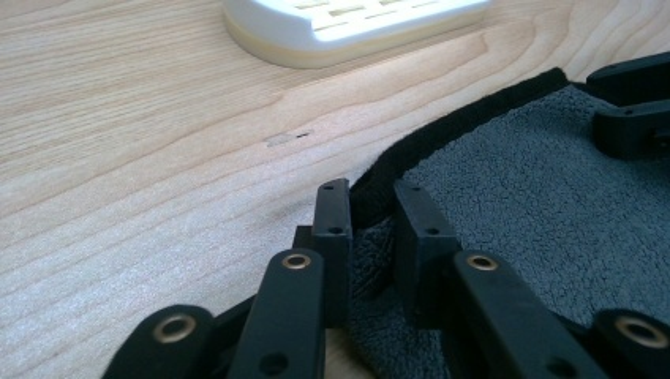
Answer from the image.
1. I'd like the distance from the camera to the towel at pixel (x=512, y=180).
Roughly 13.4cm.
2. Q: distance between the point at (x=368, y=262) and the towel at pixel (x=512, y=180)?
Just about 7.9cm.
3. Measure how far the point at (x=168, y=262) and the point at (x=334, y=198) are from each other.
Close to 5.2cm.
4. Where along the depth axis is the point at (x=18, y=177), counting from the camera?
Maybe 10.3cm.
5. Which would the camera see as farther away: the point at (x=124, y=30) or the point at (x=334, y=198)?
The point at (x=124, y=30) is the more distant one.
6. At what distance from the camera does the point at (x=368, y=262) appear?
Looks like 9.0cm.
